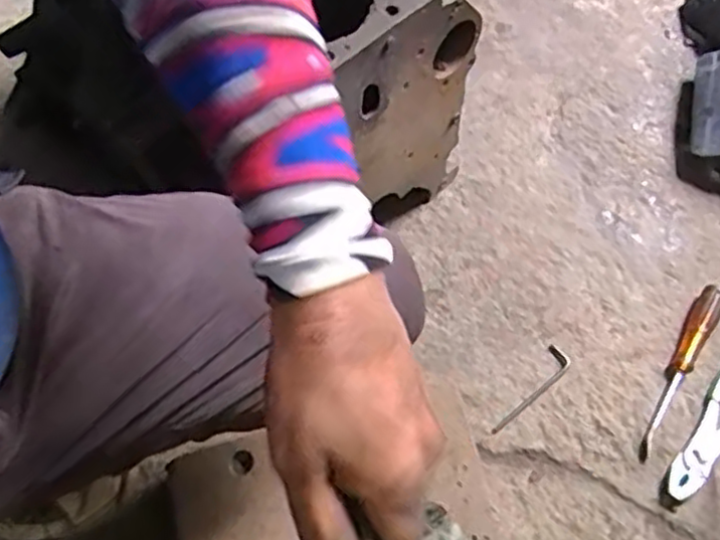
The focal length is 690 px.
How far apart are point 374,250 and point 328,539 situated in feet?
0.393

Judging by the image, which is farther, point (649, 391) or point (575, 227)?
point (575, 227)

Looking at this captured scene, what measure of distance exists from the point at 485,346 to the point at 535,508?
0.551ft

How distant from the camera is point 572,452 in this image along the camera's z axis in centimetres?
68.7

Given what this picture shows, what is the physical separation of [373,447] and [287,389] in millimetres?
42

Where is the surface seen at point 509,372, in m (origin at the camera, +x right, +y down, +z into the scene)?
(0.158, 0.108, 0.722)

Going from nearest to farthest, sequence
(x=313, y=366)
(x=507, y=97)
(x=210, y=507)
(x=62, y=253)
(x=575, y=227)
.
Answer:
(x=313, y=366) < (x=62, y=253) < (x=210, y=507) < (x=575, y=227) < (x=507, y=97)

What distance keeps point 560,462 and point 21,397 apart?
0.493 m

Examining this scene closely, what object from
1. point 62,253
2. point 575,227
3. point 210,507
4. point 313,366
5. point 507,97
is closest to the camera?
point 313,366

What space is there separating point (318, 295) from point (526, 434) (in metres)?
0.476

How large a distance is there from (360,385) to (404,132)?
384 mm

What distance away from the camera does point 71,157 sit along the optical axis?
2.615 ft

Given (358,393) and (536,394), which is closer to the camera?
(358,393)

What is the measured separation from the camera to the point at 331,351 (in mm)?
283

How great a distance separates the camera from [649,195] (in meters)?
0.807

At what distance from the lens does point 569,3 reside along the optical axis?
96.9 cm

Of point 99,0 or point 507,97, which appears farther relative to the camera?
point 507,97

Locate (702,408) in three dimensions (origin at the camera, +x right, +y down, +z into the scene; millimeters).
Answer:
(356, 145, 691)

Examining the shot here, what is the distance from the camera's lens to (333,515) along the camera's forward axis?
0.966ft

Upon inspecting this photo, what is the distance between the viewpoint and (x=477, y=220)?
2.580 ft

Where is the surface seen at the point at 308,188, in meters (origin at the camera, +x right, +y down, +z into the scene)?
(-0.020, -0.033, 0.283)

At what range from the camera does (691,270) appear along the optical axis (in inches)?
30.03

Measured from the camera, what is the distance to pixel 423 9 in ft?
1.734
